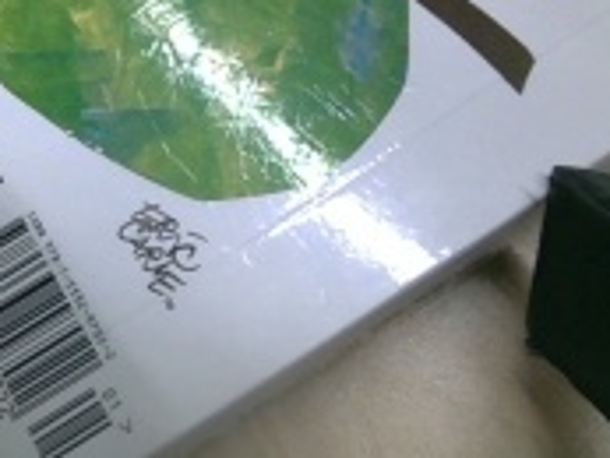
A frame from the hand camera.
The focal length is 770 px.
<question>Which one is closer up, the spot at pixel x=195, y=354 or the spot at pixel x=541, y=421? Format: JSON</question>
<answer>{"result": "spot at pixel x=195, y=354"}</answer>
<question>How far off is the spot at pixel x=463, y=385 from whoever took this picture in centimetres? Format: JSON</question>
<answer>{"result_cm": 10.6}</answer>
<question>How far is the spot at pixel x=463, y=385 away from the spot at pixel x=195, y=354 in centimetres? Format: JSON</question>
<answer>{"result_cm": 3.7}</answer>
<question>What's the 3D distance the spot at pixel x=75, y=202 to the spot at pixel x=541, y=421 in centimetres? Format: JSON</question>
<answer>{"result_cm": 6.5}</answer>
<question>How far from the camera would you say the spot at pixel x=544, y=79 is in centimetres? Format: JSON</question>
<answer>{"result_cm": 10.3}</answer>
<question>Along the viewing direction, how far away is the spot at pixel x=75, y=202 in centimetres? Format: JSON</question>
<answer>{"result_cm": 9.4}</answer>
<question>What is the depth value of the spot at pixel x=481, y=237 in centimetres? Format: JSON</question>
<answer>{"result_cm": 9.4}</answer>
